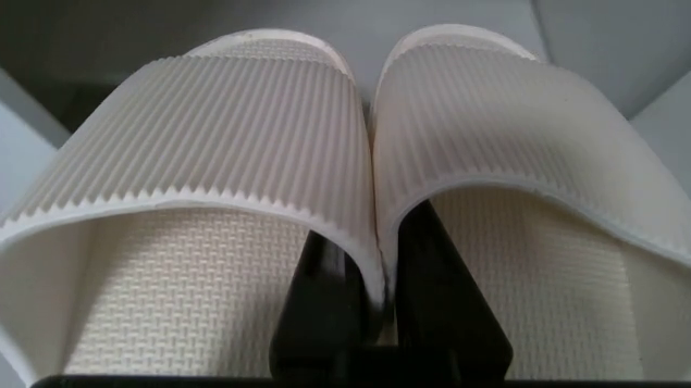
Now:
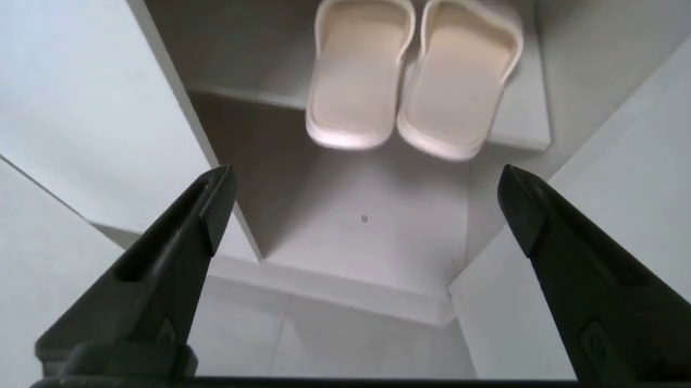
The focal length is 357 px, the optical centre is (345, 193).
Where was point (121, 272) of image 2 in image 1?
on the gripper
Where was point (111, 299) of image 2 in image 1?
on the gripper
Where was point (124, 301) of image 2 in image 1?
on the gripper
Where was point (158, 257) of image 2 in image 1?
on the gripper
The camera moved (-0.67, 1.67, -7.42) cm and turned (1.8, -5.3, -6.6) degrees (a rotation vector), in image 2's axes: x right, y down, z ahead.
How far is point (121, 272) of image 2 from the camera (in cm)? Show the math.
In image 1: it moves with the camera, so can't triangulate
Depth ≈ 7.5 cm
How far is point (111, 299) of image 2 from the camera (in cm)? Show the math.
In image 1: it moves with the camera, so can't triangulate
Depth ≈ 6.8 cm
